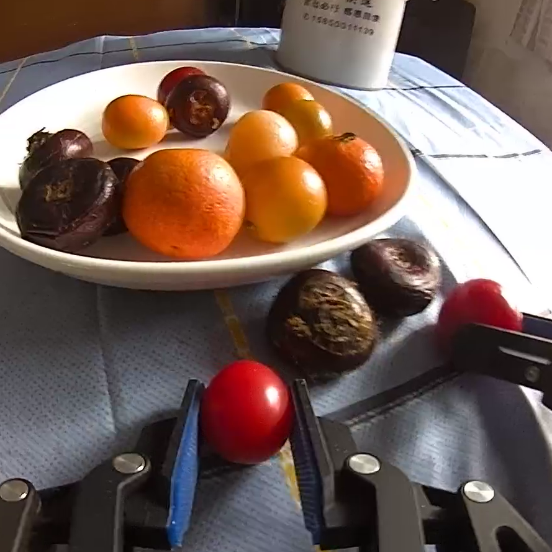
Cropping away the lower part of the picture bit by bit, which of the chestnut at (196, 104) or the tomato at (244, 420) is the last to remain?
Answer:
the chestnut
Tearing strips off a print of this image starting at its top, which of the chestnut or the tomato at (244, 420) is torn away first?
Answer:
the chestnut
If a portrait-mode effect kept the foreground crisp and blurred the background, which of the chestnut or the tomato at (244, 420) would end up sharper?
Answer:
the tomato
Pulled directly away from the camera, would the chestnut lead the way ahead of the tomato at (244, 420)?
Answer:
yes
